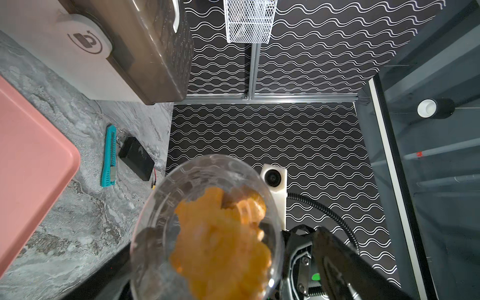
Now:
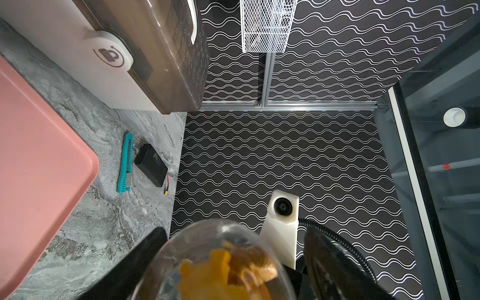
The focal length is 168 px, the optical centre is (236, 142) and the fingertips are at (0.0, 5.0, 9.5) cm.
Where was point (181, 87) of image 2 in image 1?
[165, 77]
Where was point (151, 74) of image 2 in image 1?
[132, 63]
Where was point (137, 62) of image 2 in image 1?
[116, 49]
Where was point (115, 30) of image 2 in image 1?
[91, 14]
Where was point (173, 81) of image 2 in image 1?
[156, 71]
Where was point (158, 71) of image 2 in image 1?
[140, 61]
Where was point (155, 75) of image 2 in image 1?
[137, 64]
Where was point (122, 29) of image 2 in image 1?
[98, 13]
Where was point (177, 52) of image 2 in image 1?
[159, 40]
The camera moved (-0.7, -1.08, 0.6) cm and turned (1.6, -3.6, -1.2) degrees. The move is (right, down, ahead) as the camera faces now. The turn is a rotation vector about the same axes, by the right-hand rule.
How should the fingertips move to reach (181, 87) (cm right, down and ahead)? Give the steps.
In image 1: (165, 77)
Lens distortion: small
Corrected for the turn = (165, 77) rotated by (-1.6, 3.6, 1.2) degrees = (179, 82)
Parallax in y = 82 - 87 = -5 px, too small to triangulate
Depth by eye: about 29.7 cm
Right of the camera: about -9.6 cm
Down from the camera: about -9.0 cm
Offset = (right, down, depth) - fingertips = (-9.6, -9.0, 29.7) - (0.0, 5.0, 9.5) = (-9.6, -14.0, 20.2) cm
Is that point where the fingertips would close? no
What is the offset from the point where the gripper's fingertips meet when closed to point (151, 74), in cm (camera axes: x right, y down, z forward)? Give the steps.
In image 1: (132, 63)
Lens distortion: small
Corrected for the turn = (132, 63) rotated by (-1.6, 3.6, 1.2) degrees = (149, 69)
Parallax in y = 69 - 74 = -5 px, too small to triangulate
Depth by eye: about 26.9 cm
Right of the camera: about -13.6 cm
Down from the camera: about -10.1 cm
Offset = (right, down, depth) - fingertips = (-13.6, -10.1, 26.9) - (0.0, 5.0, 9.5) = (-13.6, -15.1, 17.4) cm
Is that point where the fingertips would close? no
